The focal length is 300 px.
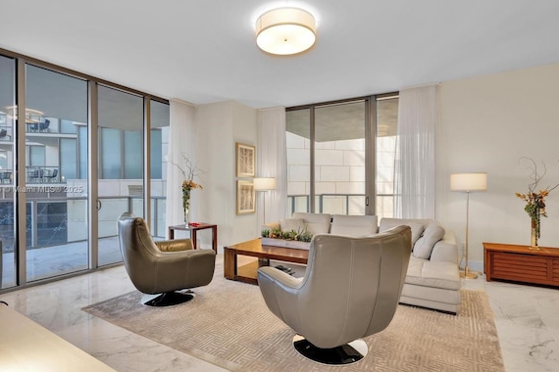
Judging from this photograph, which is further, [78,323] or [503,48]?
[503,48]

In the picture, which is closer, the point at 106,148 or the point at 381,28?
the point at 381,28

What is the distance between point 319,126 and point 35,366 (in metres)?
5.71

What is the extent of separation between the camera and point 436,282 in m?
3.04

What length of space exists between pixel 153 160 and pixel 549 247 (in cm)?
611

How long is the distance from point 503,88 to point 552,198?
1653 millimetres

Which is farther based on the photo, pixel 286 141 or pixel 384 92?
pixel 286 141

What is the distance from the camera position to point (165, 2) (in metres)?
2.66

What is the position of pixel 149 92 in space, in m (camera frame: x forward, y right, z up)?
(5.17, -2.23, 1.60)

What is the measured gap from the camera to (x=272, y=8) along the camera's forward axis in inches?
109

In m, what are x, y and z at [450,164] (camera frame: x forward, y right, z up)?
(4.84, 2.66, 0.33)

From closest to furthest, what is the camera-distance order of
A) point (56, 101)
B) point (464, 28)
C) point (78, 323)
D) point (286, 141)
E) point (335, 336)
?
point (335, 336) → point (78, 323) → point (464, 28) → point (56, 101) → point (286, 141)

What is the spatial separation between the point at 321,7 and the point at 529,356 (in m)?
3.26

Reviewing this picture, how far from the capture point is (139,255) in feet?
9.50

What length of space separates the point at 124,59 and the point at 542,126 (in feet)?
18.5

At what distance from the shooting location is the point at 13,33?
3117mm

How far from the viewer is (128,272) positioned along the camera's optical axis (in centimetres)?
301

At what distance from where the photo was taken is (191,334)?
100 inches

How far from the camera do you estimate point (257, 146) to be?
643 centimetres

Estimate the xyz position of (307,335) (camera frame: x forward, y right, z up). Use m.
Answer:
(2.08, 0.19, -1.02)

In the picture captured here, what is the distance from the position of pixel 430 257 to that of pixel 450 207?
4.86 feet

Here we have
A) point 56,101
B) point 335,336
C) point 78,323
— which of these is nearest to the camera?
point 335,336

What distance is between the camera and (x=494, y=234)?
4.52 metres
